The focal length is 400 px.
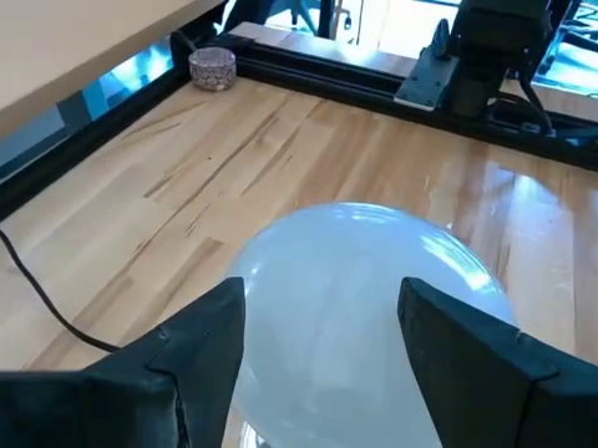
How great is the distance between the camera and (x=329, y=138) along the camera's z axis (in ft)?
1.51

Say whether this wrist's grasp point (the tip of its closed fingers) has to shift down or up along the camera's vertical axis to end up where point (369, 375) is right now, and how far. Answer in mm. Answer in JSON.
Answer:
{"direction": "down", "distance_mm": 25}

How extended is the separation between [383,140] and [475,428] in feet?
1.37

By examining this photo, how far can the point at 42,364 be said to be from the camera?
0.28m

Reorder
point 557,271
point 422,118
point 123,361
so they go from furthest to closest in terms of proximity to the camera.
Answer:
1. point 422,118
2. point 557,271
3. point 123,361

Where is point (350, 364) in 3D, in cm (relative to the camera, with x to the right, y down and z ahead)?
(1.5, 4.2, 12.2)

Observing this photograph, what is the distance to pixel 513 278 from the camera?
1.136ft

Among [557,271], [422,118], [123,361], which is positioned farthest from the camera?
[422,118]

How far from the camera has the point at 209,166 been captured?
0.42 metres

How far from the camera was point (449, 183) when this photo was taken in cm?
41.9

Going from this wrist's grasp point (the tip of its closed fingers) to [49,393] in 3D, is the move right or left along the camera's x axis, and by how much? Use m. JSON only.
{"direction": "left", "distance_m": 0.026}

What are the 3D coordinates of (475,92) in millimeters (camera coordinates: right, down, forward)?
(192, -144, 453)

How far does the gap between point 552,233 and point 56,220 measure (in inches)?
18.02

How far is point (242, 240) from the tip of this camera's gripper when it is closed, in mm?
251

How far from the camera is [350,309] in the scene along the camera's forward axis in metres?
0.13

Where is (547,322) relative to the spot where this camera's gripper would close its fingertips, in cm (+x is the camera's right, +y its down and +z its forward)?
(18.7, 5.6, 20.9)

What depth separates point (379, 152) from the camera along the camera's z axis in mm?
448

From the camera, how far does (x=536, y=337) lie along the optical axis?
311 millimetres

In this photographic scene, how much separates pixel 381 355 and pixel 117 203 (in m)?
0.33

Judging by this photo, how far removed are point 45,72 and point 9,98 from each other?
0.05 meters

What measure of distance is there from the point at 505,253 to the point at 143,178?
0.35 metres

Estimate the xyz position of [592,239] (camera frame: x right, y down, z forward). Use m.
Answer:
(0.264, 0.014, 0.377)

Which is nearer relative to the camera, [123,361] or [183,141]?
[123,361]

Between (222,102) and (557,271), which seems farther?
(222,102)

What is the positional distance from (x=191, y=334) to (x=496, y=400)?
5.2 centimetres

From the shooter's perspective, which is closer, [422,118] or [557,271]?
[557,271]

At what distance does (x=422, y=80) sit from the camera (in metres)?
0.49
